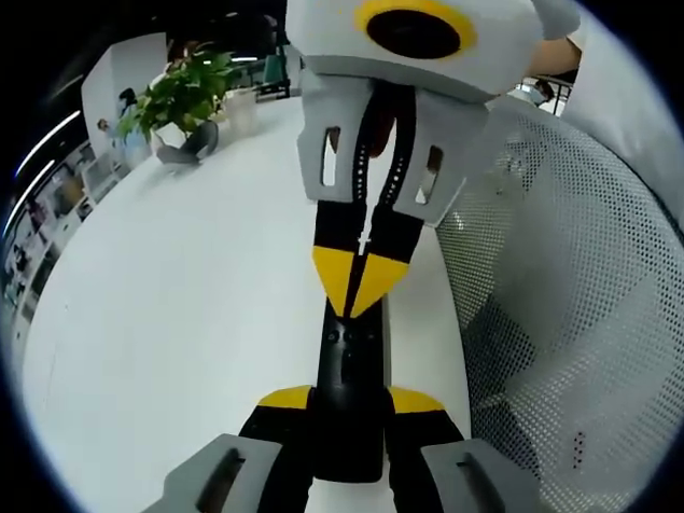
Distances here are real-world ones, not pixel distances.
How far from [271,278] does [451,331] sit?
145 millimetres

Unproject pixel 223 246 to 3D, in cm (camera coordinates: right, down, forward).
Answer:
(-12.3, -1.3, 21.5)

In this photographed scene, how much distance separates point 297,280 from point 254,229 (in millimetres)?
91

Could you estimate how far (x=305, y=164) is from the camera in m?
0.097

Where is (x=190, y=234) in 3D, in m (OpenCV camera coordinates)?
(-0.188, -0.031, 0.236)

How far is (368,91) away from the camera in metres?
0.078

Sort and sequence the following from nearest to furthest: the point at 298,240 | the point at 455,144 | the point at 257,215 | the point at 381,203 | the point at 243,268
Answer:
the point at 455,144
the point at 381,203
the point at 243,268
the point at 298,240
the point at 257,215

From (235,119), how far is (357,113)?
1.809 ft

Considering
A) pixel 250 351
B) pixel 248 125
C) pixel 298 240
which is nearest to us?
pixel 250 351

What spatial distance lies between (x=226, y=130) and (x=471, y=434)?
82.5cm

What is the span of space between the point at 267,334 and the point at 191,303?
8.6 cm

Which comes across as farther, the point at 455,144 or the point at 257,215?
the point at 257,215

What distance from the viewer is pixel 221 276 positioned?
0.187 metres

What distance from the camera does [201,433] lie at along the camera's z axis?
0.094m

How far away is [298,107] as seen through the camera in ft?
2.657

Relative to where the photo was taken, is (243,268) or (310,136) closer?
(310,136)

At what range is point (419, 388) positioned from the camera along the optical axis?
0.115m

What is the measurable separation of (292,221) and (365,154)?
0.485 feet

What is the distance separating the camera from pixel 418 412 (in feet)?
0.235

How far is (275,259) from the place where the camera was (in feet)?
0.647

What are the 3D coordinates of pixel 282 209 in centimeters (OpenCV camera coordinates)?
(-6.7, -5.4, 25.0)

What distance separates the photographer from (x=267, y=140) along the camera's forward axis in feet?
1.513

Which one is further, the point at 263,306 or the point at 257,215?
the point at 257,215
